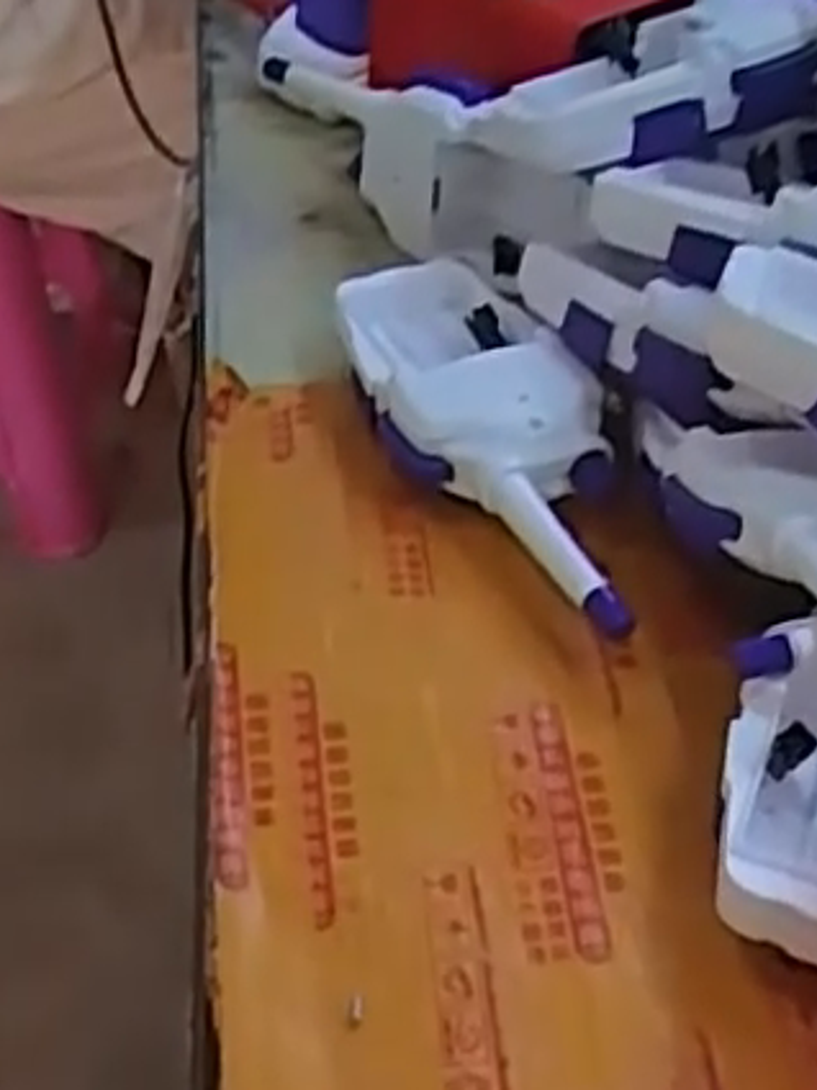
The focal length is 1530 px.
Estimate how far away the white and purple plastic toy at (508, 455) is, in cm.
46.6
